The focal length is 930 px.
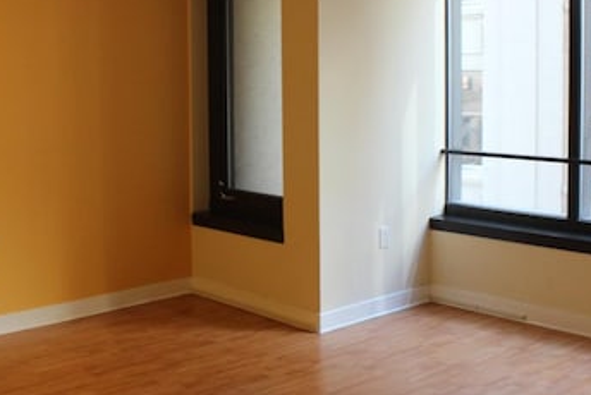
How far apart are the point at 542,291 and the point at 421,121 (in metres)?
1.15

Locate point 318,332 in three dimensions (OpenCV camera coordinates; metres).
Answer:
(0.12, 0.69, 4.82)

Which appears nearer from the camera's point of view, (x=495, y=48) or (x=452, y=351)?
(x=452, y=351)

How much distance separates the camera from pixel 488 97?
17.6 ft

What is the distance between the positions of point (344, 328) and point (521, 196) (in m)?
1.28

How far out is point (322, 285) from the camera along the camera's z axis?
4822 millimetres

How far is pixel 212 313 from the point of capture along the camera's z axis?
5.24 metres

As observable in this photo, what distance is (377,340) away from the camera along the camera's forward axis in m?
4.68

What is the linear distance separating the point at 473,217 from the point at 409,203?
0.40 metres

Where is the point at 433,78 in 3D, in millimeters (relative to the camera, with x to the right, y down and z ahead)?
(799, -689, 5302)

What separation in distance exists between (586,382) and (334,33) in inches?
81.4

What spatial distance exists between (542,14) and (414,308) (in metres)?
1.78

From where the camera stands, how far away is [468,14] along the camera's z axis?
536cm

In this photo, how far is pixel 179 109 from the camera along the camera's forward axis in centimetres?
554

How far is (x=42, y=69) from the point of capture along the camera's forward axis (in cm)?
494

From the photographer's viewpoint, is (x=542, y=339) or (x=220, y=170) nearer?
(x=542, y=339)

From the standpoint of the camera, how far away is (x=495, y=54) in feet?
17.4

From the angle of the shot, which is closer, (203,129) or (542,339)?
(542,339)

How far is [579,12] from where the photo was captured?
15.6 ft

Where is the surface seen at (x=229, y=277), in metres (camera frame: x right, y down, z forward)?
(-0.38, 0.46, 5.44)

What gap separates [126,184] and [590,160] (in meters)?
2.58
